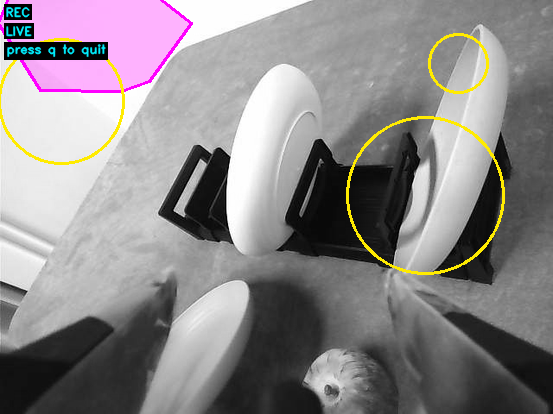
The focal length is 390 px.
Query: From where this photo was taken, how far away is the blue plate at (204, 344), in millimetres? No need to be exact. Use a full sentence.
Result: The camera is separated from the blue plate at (204, 344) by 376 mm.
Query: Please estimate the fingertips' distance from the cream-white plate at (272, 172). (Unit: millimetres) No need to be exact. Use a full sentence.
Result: The distance from the fingertips to the cream-white plate at (272, 172) is 208 mm.
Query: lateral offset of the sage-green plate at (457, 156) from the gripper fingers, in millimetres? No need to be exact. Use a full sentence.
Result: Compared with the fingertips, the sage-green plate at (457, 156) sits off to the side by 95 mm to the right.
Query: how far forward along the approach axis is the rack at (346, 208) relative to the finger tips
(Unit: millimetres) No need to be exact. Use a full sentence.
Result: Moving straight along its axis, the tool tip reaches the level of the rack at (346, 208) after 299 mm.
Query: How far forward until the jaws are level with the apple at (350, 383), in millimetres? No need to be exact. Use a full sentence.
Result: Projected onto the approach axis, the distance from the fingertips to the apple at (350, 383) comes to 105 mm.
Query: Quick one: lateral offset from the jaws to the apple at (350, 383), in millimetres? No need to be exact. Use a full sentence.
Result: With respect to the gripper tips, the lateral displacement of the apple at (350, 383) is 50 mm to the right.
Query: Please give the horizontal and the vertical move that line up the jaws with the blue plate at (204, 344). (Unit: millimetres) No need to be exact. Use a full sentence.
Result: Along its own axes, the gripper should go toward the blue plate at (204, 344) by 76 mm to the left and 189 mm down.
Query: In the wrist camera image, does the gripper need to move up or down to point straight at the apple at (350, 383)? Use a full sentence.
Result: To line up on the apple at (350, 383), the camera view shows the gripper should go down.
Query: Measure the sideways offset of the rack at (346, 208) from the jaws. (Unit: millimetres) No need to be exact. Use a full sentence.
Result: Measured sideways from the fingers, the position of the rack at (346, 208) is 74 mm to the right.
